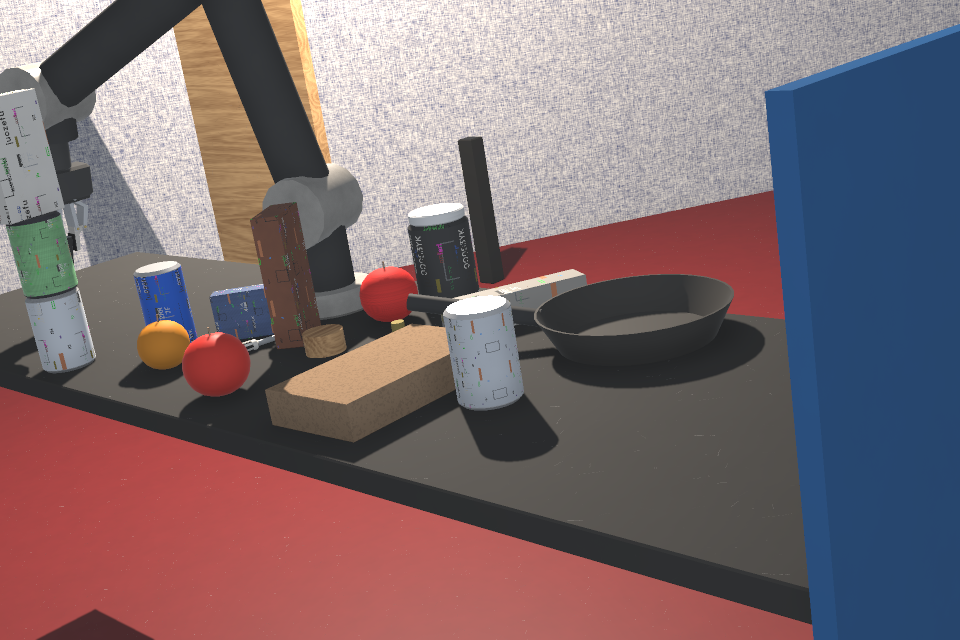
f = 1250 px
Distance from the pan located at (622, 316) to the box located at (285, 273)?
A: 0.21 m B: 0.45 m C: 0.31 m D: 0.66 m
B
Nearer to camera: pixel (101, 272), or the cylinder located at (324, 341)?
A: the cylinder located at (324, 341) B: pixel (101, 272)
A
Looking at this photo, what's the depth of the can located at (164, 295)?
A: 1.73 m B: 3.05 m C: 0.98 m
A
Where along the depth axis is the box located at (285, 273), counting from the camera?
A: 1.66 m B: 3.42 m
A
Quick sanity check: pixel (733, 497) more than 2 m out from the camera?
A: Yes B: No
B
depth from camera for the pan located at (622, 316)
A: 5.68 m B: 0.84 m C: 1.59 m D: 3.00 m
C
Estimate depth: pixel (183, 12).
A: 1.80 m B: 5.39 m C: 3.11 m
A
